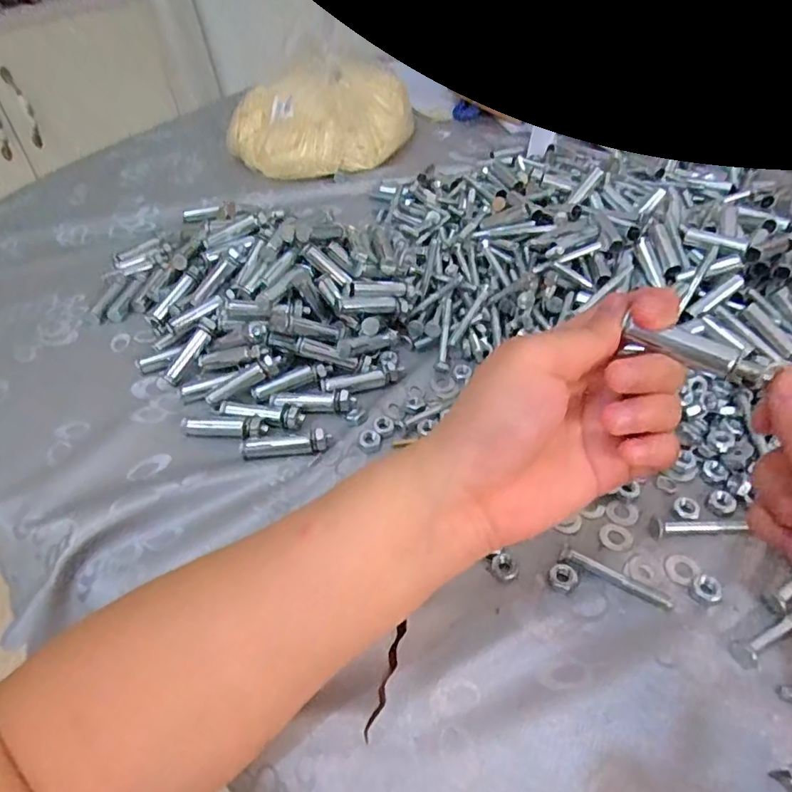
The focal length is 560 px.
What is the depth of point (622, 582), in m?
0.268
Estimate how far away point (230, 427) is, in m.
0.340
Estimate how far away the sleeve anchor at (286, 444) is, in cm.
33.3
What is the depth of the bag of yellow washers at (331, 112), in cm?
59.7
